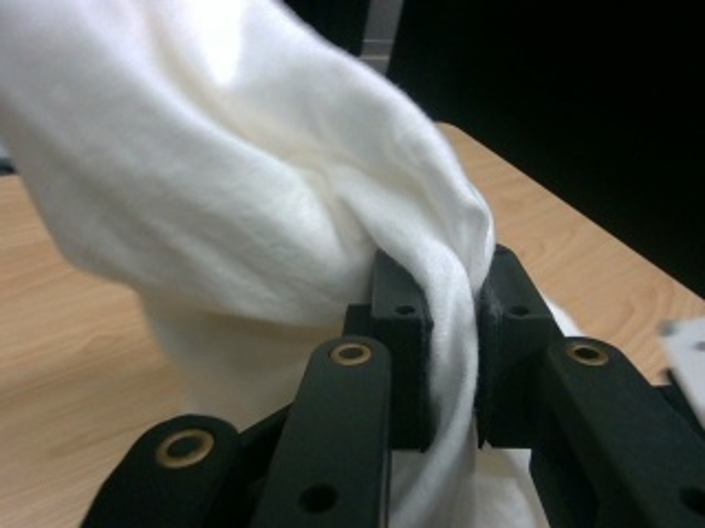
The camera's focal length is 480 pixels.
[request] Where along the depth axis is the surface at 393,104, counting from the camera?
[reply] 102 millimetres
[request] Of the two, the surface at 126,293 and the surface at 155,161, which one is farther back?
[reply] The surface at 126,293
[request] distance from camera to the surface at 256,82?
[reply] 120 millimetres
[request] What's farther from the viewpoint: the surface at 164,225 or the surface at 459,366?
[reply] The surface at 164,225
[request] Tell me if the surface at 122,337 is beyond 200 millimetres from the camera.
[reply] Yes
